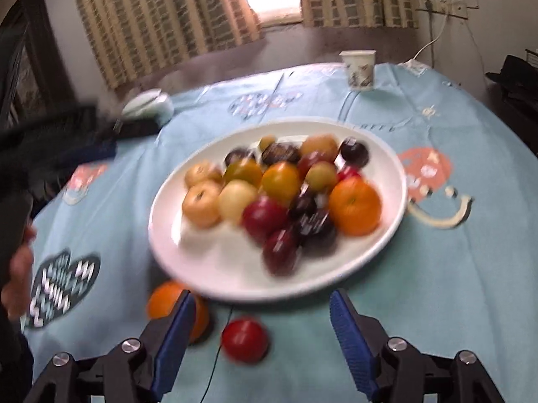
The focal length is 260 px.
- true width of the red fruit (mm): 32
